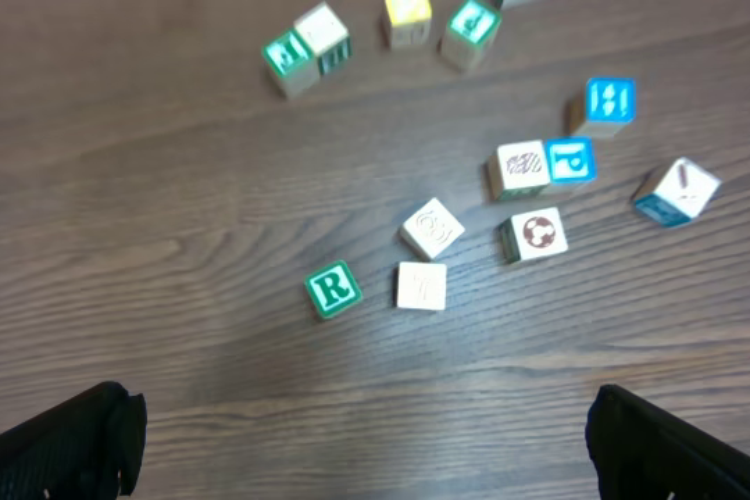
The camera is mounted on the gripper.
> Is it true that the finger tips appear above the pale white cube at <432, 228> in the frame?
No.
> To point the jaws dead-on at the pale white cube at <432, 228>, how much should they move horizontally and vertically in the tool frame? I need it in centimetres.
5.6 cm to the right and 4.5 cm down.
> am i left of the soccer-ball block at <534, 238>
Yes.
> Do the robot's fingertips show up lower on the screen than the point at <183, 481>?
No.
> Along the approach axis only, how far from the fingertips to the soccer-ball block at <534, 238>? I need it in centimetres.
Roughly 19.6 cm.
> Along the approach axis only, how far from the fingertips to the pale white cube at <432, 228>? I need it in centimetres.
Roughly 20.2 cm.
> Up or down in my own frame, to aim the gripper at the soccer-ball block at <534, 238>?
Down.
